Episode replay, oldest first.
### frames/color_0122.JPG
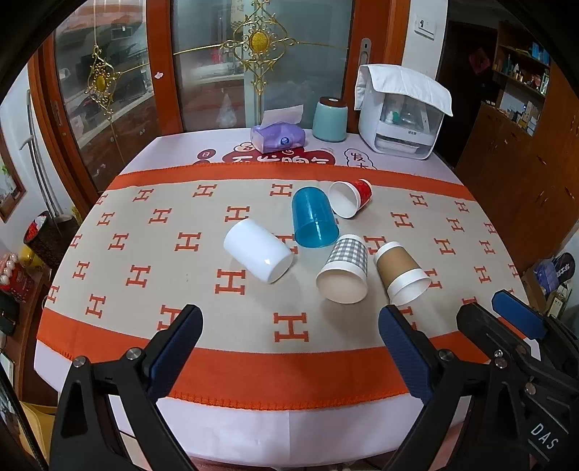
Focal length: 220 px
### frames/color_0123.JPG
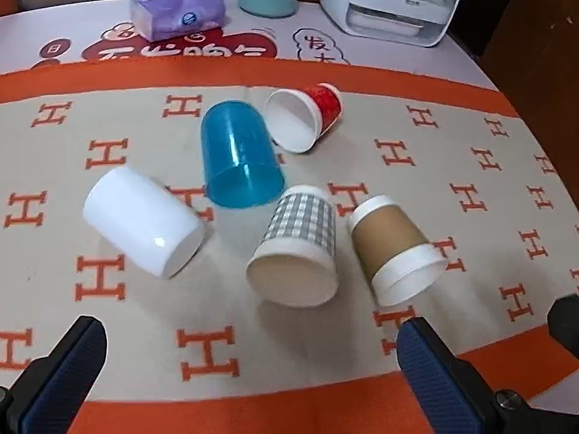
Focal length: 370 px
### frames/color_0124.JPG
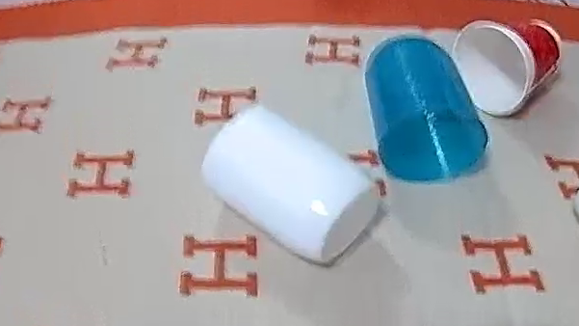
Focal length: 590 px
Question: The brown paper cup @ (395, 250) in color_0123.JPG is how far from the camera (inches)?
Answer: About 11.1 inches.

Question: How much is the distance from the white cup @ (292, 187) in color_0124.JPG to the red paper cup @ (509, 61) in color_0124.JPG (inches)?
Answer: About 8.4 inches.

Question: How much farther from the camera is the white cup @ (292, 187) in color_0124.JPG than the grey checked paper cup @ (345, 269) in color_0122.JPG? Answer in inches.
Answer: 2.1 inches.

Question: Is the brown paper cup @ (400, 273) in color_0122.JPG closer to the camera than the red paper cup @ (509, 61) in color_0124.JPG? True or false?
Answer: True.

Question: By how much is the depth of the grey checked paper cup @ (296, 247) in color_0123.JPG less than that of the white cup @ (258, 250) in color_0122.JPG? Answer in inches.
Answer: 1.8 inches.

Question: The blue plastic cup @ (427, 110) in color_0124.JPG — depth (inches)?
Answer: About 14.3 inches.

